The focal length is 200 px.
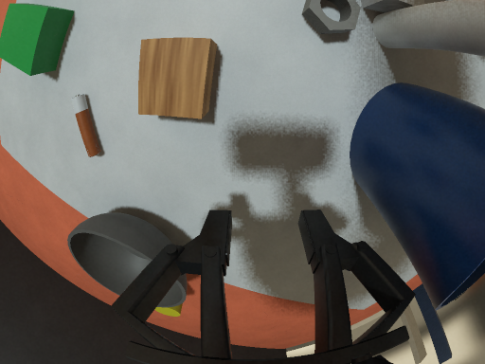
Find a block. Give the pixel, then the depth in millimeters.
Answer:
(175, 77), 76 millimeters

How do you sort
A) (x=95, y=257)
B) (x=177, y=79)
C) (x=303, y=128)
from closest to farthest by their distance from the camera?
(x=177, y=79), (x=303, y=128), (x=95, y=257)

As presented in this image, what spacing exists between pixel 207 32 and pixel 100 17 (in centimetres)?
7.5

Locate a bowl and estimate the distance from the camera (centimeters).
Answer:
(119,259), 16.3 centimeters

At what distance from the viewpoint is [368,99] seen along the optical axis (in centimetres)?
9.5

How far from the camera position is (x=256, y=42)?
8.3cm

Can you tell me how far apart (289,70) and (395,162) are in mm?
71

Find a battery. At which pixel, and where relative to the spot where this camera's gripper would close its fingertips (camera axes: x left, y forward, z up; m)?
[85, 125], offset (0.116, 0.005, 0.055)

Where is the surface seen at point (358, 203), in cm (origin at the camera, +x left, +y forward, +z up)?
(-9.3, 13.7, -1.7)

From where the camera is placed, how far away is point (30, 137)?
0.106 meters

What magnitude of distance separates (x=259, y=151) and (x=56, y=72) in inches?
6.53

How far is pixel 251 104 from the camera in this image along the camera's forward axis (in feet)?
0.334

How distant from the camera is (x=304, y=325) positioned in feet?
0.991

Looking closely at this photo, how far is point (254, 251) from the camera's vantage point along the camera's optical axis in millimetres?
167

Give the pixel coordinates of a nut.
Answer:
(327, 24)

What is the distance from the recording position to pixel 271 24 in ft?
0.253

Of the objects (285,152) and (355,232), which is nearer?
(285,152)

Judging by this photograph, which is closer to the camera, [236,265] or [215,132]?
[215,132]

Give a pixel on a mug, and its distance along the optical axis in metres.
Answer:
[426,181], 0.050 metres

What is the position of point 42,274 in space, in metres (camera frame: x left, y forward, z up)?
(0.449, 0.233, -0.207)

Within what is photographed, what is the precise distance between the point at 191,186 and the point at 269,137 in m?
0.062

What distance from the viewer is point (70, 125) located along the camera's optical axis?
0.343 feet
